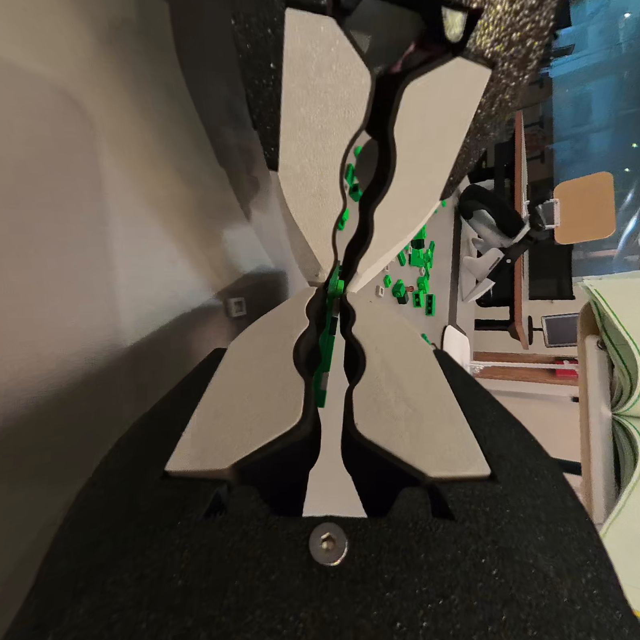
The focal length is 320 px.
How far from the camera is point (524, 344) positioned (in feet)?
6.059

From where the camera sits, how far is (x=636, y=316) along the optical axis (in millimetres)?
329

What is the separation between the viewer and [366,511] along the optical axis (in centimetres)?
23.5

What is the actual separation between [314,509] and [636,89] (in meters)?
5.475

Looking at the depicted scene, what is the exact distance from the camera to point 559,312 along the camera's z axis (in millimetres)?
2935

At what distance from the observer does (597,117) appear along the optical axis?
11.894 feet

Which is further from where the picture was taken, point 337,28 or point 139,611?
point 337,28

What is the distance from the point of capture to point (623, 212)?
331.8 centimetres

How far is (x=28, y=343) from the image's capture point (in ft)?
0.288

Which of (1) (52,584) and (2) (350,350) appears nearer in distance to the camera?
(1) (52,584)

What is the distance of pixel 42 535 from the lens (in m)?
0.089

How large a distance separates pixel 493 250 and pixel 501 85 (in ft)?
1.428

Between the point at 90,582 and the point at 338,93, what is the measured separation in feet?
0.405

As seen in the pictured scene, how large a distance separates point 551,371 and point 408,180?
2.519 metres

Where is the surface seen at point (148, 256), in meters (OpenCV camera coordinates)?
(-0.058, -0.022, 0.113)

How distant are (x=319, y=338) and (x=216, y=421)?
0.209 ft

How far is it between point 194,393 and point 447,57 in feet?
0.391

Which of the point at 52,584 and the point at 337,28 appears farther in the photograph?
the point at 337,28

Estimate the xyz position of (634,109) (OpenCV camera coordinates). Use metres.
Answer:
(3.451, -2.304, 3.426)

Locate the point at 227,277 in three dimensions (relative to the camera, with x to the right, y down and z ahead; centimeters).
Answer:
(-3.9, -1.8, 14.0)

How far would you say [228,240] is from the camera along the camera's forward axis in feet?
0.461
